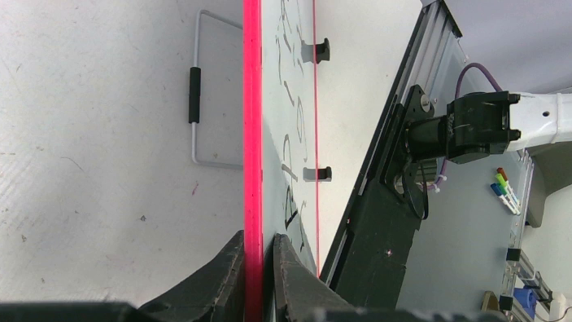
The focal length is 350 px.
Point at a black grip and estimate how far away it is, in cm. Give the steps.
Location: (195, 71)
Edge pixels: (194, 67), (194, 121)
Apparent span = 121 − 67 = 54 px
Physical span ≈ 5.3 cm
Distance = focal length × physical span ÷ apparent span = 350 × 5.3 ÷ 54 = 34.4 cm
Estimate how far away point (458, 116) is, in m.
0.461
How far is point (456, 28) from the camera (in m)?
0.696
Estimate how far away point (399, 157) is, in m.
0.542
